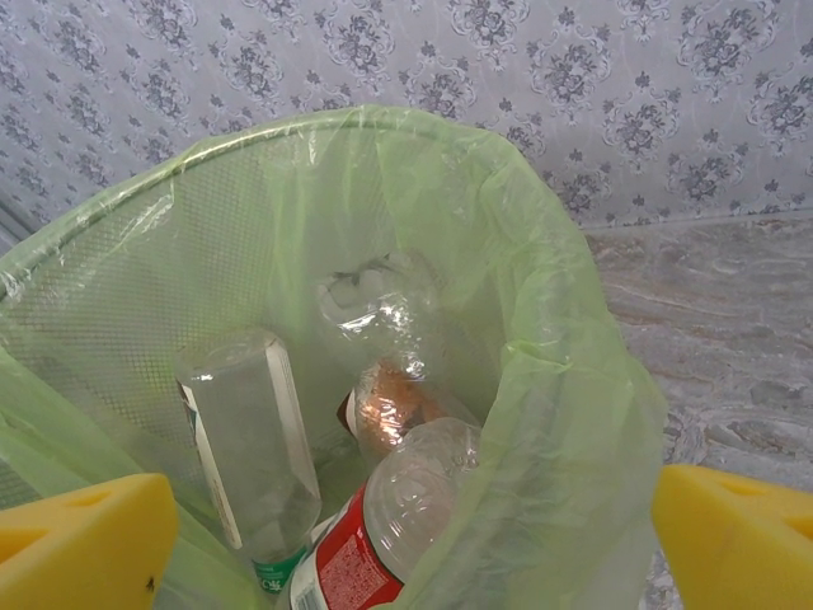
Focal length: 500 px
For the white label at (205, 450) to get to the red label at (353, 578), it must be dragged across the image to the right.
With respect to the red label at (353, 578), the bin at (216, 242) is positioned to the left in the frame.
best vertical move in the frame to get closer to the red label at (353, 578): down
